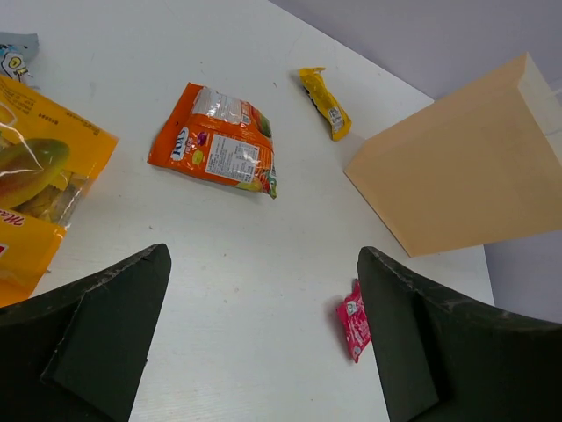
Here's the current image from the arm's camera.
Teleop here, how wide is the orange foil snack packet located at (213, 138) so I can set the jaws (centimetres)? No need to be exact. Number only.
14

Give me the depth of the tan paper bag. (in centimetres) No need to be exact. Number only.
47

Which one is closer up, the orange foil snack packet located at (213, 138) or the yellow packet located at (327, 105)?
orange foil snack packet

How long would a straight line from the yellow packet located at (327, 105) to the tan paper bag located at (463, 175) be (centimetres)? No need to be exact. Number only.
24

